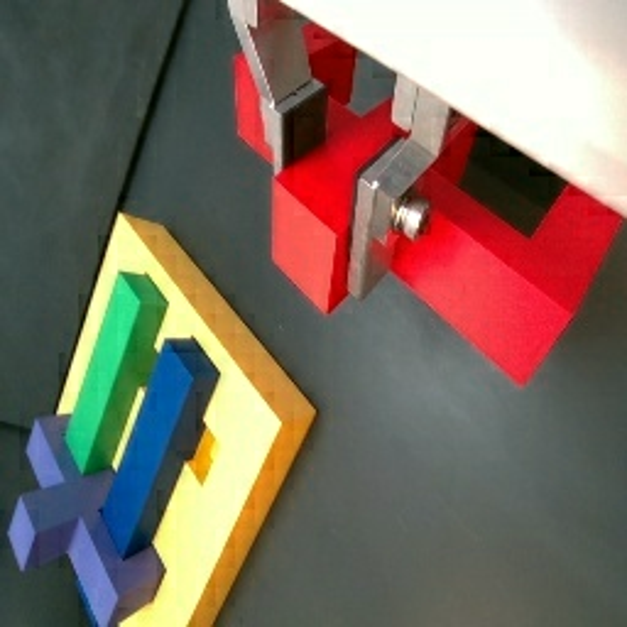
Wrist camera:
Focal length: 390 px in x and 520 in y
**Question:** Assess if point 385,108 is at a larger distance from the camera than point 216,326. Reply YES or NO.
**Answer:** NO

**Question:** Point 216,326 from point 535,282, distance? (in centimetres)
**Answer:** 23.4

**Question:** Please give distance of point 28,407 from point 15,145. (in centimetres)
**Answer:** 24.9

